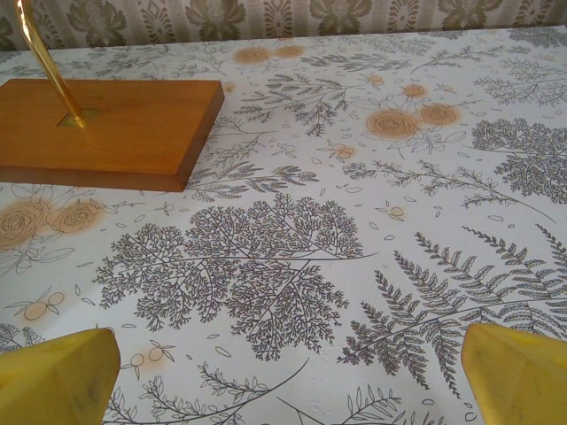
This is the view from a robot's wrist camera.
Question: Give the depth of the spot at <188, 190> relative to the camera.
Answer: Around 242 millimeters.

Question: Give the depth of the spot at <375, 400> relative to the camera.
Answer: Around 151 millimeters.

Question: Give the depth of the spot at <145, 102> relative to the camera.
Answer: Around 289 millimeters.

